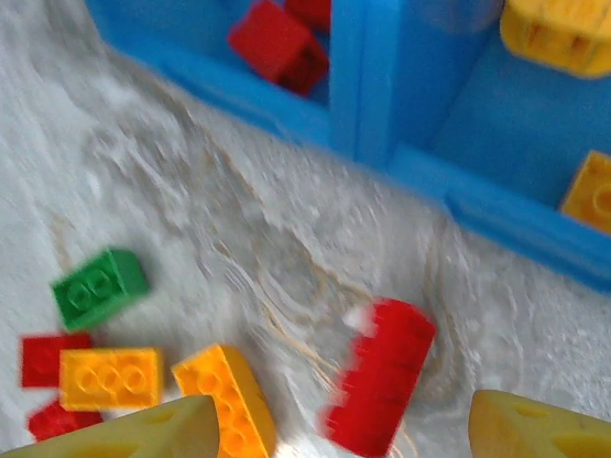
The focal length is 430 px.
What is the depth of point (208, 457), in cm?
8.9
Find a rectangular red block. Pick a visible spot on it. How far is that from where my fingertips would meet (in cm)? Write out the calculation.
Where the fingertips would meet: at (344, 414), depth ≈ 9.3 cm
Rectangular red block: at (41, 350), depth ≈ 25.3 cm
Ahead = object depth − fingertip depth = 25.3 − 9.3 = 16.0 cm
Right of the fingertips ≈ -17.8 cm
Down from the fingertips ≈ 2.4 cm
Total distance = √(ahead² + right² + down²) = √(16.0² + (-17.8)² + 2.4²) = 24.1 cm
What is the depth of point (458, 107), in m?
0.22
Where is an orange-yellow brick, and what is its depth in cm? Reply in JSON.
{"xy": [219, 372], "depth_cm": 22.2}
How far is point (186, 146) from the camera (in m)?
0.27
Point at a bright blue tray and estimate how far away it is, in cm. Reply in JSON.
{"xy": [488, 132], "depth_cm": 21.3}
